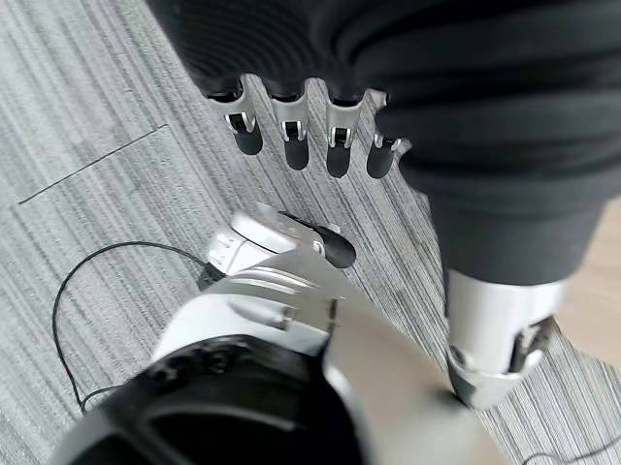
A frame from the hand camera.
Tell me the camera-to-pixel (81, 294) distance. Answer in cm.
56.2 centimetres.
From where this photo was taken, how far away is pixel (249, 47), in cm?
7.4 centimetres.
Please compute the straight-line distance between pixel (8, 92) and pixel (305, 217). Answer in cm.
56.5 centimetres.
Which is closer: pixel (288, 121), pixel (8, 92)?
Pixel (288, 121).
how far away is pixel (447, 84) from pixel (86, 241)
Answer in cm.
67.1 centimetres.
